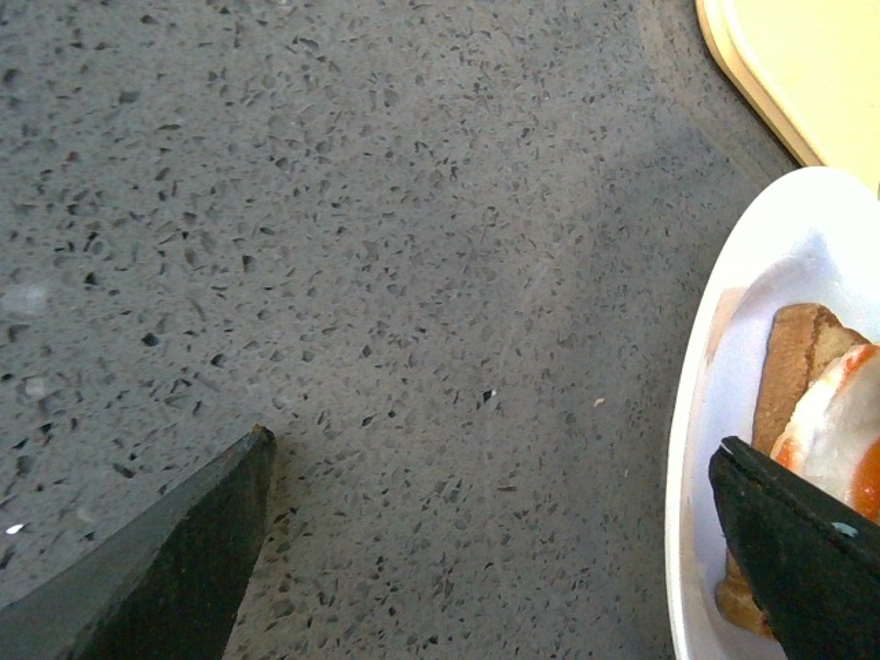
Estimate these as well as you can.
Imagine sliding the bread at (807, 337) to where the plate at (805, 244) is: how far left/right, up/down and forward/back does it go, by the camera's axes? A rough figure will do. Answer: Left by 1 cm, up by 3 cm, back by 1 cm
Identify the direction, left or right, in which the fried egg at (829, 443) must move to be horizontally centred in the picture. Answer: Left
